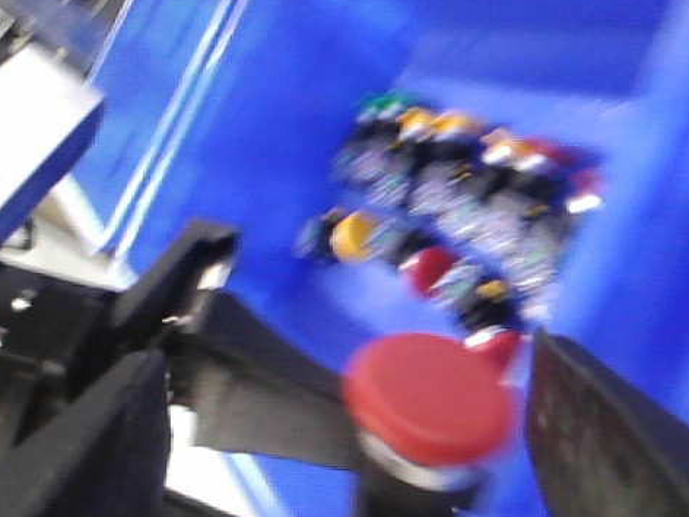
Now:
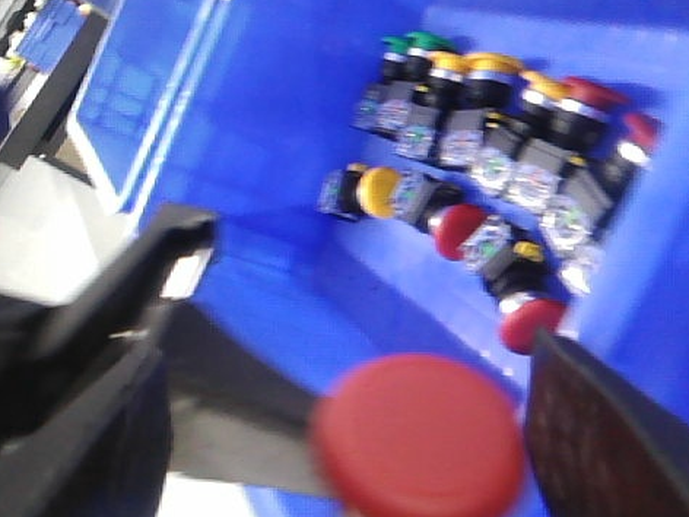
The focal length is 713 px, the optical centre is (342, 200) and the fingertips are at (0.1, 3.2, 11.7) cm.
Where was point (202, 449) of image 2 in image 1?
[236, 418]
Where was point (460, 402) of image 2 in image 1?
[460, 368]
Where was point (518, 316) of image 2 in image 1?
[489, 346]
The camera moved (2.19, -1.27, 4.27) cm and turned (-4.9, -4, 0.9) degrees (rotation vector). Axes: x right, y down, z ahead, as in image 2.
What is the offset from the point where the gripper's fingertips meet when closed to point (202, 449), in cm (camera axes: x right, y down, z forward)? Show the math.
Match in image 1: (236, 418)
Lens distortion: small
Corrected for the turn = (236, 418) rotated by (4.9, 4, -0.9) degrees = (291, 353)
Disparity in y = 353 - 449 = -96 px
Pixels from centre = 353 - 200 = 153 px
Depth = (focal length * move down - pixels from centre * move ahead) / disparity = (713 * (-1.27) - 153 * 4.27) / (-96) = (-905.51 - 653.31) / (-96) = -1558.82 / (-96) = 16.2 cm
Right of the camera = (x - centre x) * depth / focal length = (202 - 342) * 16.2 / 713 = -3.2 cm
Down from the camera = (y - centre y) * depth / focal length = (449 - 200) * 16.2 / 713 = 5.7 cm
Offset = (right, down, depth) - fingertips = (-3.2, 5.7, 16.2) - (0.1, 3.2, 11.7) = (-3.3, 2.5, 4.5) cm
Would closing now pinch that exact spot? no
